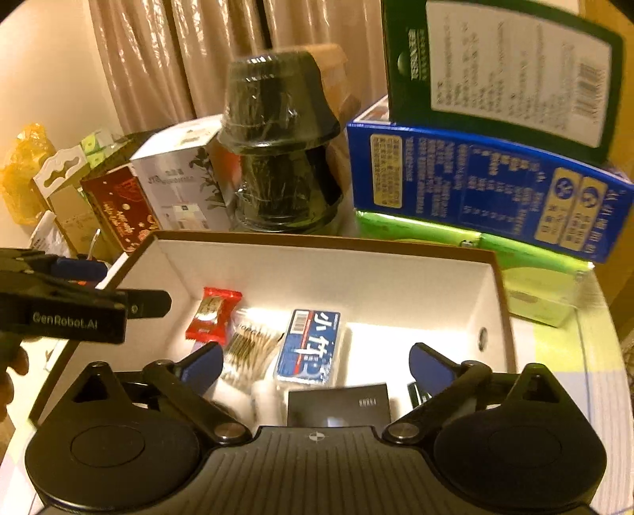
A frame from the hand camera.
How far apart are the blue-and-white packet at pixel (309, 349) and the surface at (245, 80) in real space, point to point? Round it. 25 cm
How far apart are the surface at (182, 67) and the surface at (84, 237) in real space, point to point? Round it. 89 cm
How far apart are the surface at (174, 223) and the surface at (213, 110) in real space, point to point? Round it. 114 cm
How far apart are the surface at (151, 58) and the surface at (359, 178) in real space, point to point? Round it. 153 cm
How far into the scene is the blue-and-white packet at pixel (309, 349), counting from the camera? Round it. 26 cm
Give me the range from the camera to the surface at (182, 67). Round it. 104 cm
